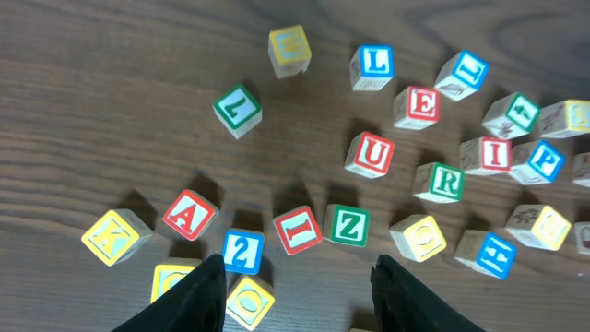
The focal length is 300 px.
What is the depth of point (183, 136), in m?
0.26
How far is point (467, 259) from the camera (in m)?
0.26
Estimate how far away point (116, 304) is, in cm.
24.0
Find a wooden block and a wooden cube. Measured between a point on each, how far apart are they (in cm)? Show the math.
Wooden block: at (537, 225), depth: about 26.3 cm
Wooden cube: at (251, 299), depth: about 22.5 cm
Offset across the image: about 25.3 cm
Depth offset = 26.3 - 22.5 = 3.8 cm
Straight-line distance = sqrt(offset across the image^2 + depth offset^2) = sqrt(25.3^2 + 3.8^2) = 25.6 cm
